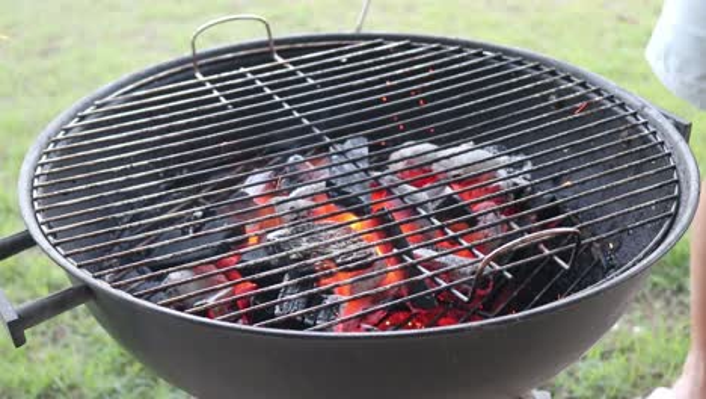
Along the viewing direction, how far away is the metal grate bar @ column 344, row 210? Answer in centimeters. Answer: Estimated at 108.5cm.
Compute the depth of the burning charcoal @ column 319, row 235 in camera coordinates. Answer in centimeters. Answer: That's 107.0cm.
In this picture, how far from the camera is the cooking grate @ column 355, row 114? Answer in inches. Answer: Roughly 47.4in.
